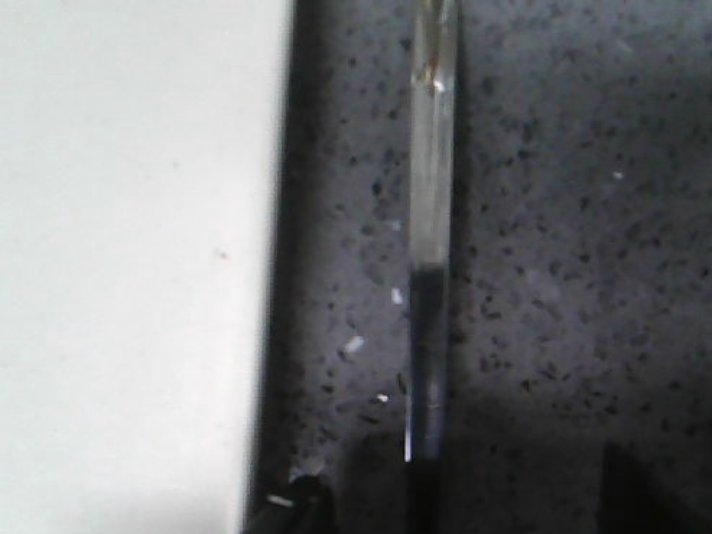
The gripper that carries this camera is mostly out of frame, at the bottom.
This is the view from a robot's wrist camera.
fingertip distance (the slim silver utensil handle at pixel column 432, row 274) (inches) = 2
